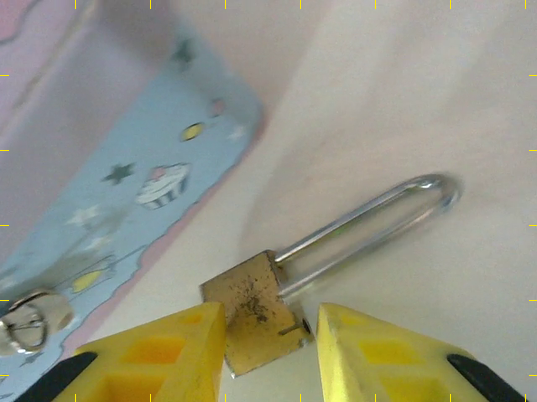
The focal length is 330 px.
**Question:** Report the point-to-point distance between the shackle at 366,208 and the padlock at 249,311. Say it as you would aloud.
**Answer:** five centimetres

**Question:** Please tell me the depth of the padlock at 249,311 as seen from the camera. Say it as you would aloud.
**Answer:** ten centimetres

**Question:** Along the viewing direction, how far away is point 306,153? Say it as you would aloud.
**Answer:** eleven centimetres

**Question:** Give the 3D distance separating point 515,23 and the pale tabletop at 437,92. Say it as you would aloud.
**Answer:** three centimetres

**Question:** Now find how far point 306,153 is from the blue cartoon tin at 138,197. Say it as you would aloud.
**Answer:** five centimetres

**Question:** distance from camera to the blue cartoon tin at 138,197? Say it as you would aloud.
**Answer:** nine centimetres

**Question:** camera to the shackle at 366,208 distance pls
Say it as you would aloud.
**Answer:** ten centimetres

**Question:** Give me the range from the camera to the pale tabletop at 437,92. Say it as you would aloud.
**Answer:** ten centimetres

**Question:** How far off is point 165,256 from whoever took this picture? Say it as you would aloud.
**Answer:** twelve centimetres

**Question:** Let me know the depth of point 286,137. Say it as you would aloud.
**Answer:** eleven centimetres

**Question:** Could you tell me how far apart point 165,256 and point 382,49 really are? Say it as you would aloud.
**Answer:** ten centimetres

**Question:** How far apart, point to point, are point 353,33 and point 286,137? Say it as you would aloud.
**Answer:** four centimetres

